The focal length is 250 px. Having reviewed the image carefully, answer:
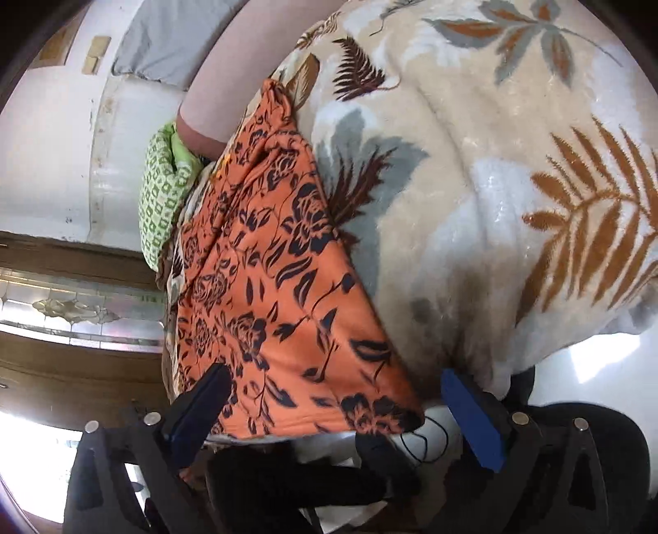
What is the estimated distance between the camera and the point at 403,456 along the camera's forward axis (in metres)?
0.511

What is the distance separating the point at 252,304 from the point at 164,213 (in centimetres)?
68.5

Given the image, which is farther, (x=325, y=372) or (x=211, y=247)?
(x=211, y=247)

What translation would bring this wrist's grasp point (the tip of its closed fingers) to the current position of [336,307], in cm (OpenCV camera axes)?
(0.1, -2.5, 3.0)

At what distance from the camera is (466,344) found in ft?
0.388

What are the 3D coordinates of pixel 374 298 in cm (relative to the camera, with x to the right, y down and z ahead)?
(2.6, 0.6, 15.9)

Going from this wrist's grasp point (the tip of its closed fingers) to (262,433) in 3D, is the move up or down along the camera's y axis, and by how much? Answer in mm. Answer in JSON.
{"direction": "down", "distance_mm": 125}

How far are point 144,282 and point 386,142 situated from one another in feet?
4.794

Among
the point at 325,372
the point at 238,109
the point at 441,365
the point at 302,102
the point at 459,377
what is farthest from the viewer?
the point at 238,109

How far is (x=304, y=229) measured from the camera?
19.9cm

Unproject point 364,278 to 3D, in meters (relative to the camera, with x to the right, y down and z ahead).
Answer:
(0.021, -0.007, 0.166)

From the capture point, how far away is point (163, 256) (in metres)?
0.756

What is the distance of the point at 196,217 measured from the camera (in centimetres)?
53.3

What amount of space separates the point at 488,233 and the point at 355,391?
0.119 meters

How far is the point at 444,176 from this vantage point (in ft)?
0.404

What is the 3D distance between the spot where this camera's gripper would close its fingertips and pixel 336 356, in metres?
0.036

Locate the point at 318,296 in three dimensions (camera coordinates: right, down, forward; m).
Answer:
(-0.009, 0.005, 0.173)

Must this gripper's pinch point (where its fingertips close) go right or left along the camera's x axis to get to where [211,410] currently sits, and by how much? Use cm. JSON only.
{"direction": "left", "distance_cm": 5.2}

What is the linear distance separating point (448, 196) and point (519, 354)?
0.093 m

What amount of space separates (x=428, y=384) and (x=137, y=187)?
138.1cm

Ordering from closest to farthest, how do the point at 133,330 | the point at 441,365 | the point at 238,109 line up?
the point at 441,365 → the point at 238,109 → the point at 133,330

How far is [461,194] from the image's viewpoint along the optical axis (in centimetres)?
11.6

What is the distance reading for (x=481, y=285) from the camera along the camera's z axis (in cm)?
11.0

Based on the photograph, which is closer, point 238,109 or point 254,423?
point 254,423

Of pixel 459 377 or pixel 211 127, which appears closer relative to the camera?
pixel 459 377

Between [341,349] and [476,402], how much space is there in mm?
95

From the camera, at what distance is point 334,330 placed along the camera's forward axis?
0.518 ft
